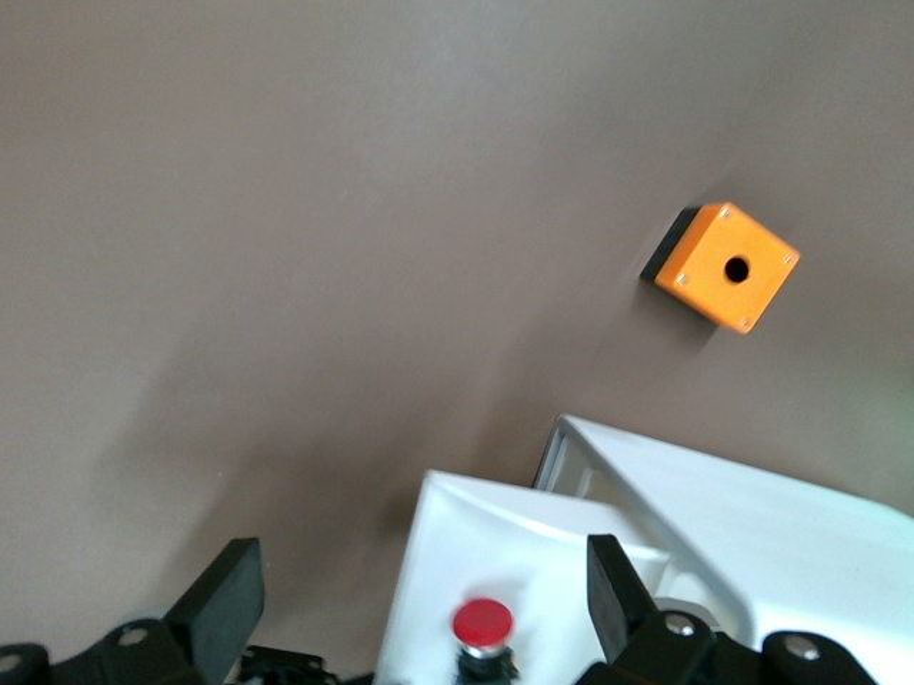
the red button width (real) (mm) ... 32
the red button depth (mm) ... 304
